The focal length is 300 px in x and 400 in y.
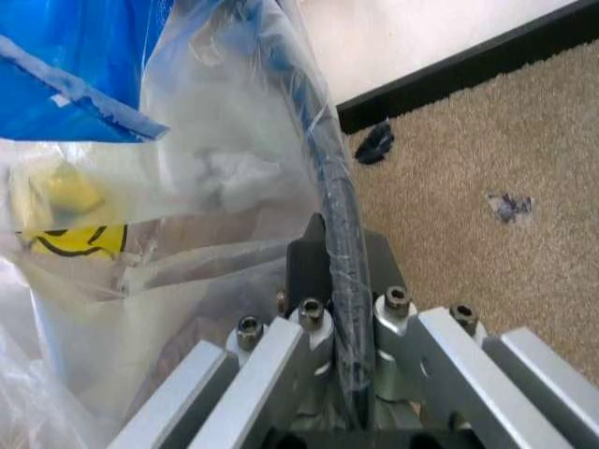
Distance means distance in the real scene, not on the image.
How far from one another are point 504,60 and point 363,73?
186mm

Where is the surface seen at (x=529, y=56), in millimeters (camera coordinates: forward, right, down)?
(397, 310, -169)

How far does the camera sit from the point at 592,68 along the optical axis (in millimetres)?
369

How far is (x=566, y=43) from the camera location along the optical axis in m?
0.383

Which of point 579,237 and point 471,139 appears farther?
point 471,139

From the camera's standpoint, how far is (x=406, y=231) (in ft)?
1.334

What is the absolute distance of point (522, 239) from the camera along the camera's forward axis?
1.120 feet

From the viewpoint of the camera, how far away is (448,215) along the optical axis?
0.388 m

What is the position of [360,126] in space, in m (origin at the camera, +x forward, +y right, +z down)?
(0.489, 0.105, -0.121)

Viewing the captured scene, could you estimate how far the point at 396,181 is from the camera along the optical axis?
0.439 metres

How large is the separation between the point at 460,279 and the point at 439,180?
0.108m

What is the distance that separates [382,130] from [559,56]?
0.230m

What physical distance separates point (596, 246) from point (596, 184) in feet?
0.186

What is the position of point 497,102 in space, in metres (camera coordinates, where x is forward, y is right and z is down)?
(0.409, 0.275, -0.127)

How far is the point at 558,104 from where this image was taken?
1.224 ft

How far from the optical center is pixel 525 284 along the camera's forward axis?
0.325 m

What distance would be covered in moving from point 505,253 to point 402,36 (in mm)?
236

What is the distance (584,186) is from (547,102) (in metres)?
0.098

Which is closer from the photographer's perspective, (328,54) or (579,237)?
(579,237)

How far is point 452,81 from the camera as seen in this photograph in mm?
427
